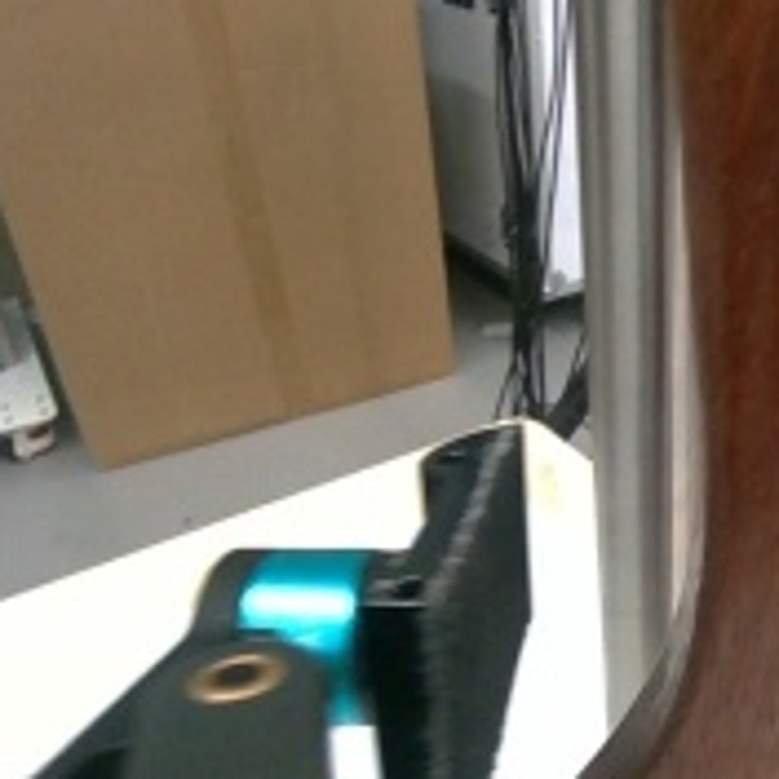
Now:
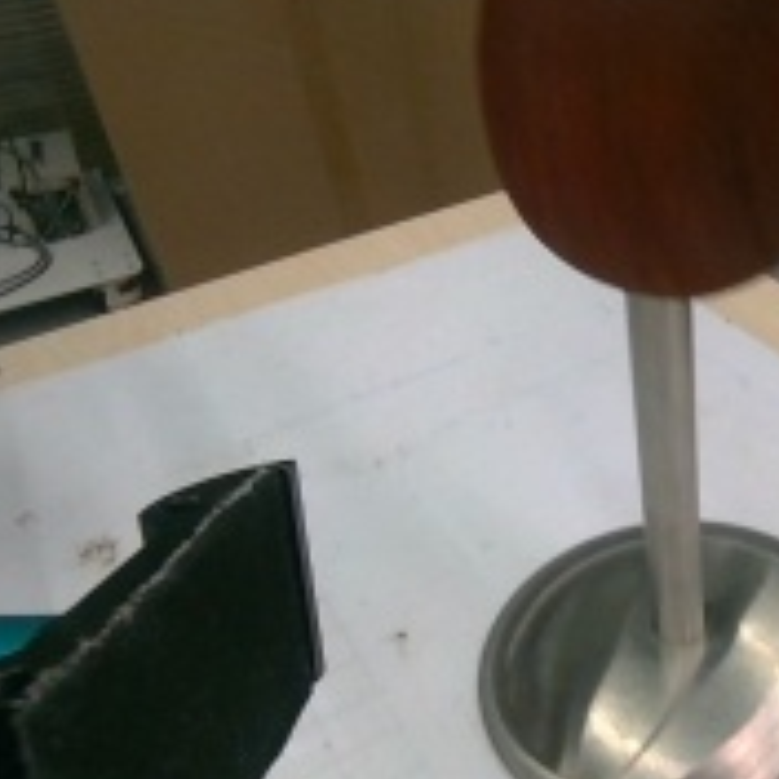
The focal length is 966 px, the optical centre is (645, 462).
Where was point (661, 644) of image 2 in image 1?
out of view
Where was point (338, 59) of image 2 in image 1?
[278, 212]
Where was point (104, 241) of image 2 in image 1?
[16, 382]
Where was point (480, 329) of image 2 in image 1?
hidden
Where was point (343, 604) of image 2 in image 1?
out of view
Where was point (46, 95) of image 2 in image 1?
out of view
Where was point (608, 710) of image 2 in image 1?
out of view
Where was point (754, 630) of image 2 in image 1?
out of view
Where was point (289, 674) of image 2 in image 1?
on the gripper
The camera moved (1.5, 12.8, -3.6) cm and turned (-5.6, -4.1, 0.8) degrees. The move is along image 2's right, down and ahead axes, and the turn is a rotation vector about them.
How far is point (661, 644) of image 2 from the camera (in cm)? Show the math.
Same point in image 1: out of view, so can't triangulate
Depth ≈ 35.4 cm
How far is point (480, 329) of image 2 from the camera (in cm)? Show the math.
Same point in image 1: hidden, so can't triangulate
Depth ≈ 55.9 cm
